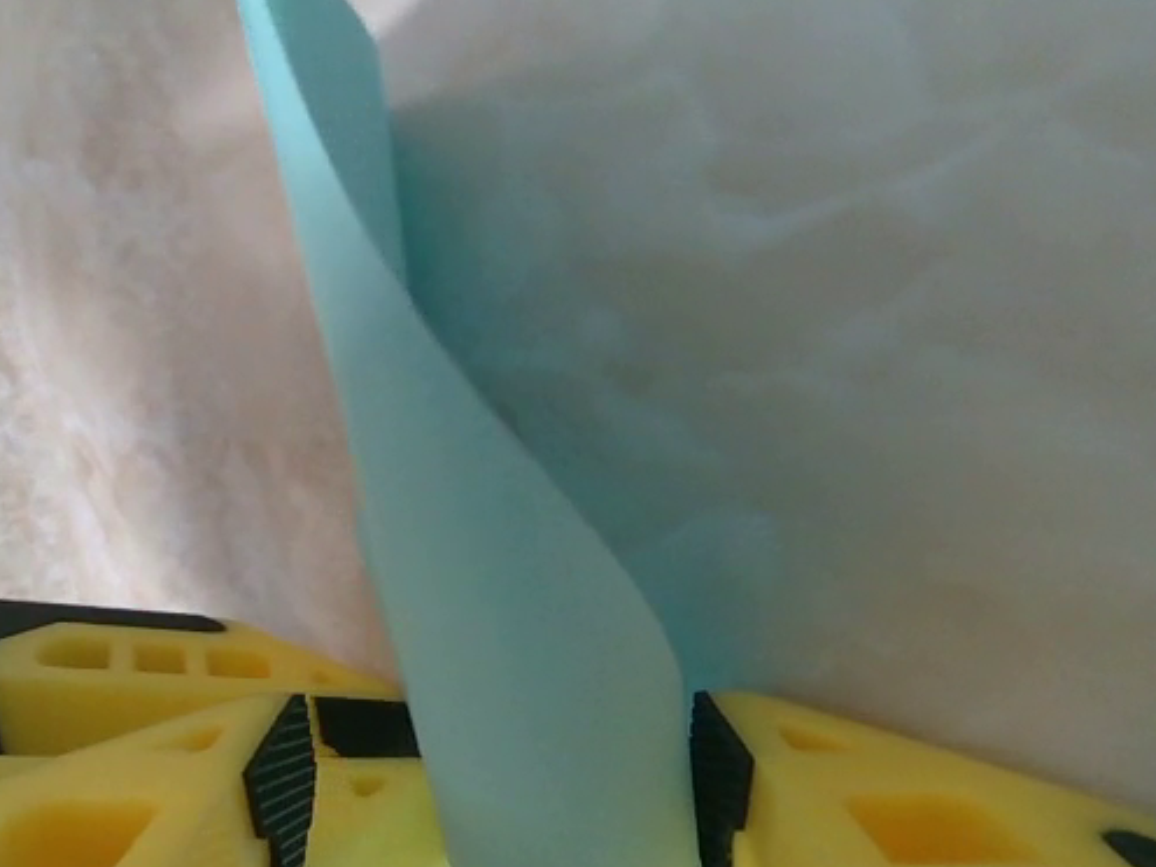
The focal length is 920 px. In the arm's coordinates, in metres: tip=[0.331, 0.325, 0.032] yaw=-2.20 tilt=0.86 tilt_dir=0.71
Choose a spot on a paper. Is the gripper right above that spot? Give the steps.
Paper: at (534, 658)
Going straight down, the gripper lands at: (502, 736)
Offset right in the picture ≈ 0.008 m
Offset up in the picture ≈ 0.014 m
Picture right, in the arm's axes = (cos(yaw), sin(yaw)) = (cos(-2.20), sin(-2.20)) = (-0.589, -0.808)
Picture up, in the arm's axes = (-sin(yaw), cos(yaw)) = (0.808, -0.589)
Move = offset right · picture right + offset up · picture up = 0.008 · (-0.589, -0.808) + 0.014 · (0.808, -0.589) = (0.007, -0.015) m
New position = tip + move = (0.331, 0.325) + (0.007, -0.015) = (0.338, 0.310) m
Distance to move = √(0.007² + (-0.015)²) = 0.017 m
Lined up (within 0.02 m)? 0.017 < 0.02, so yes
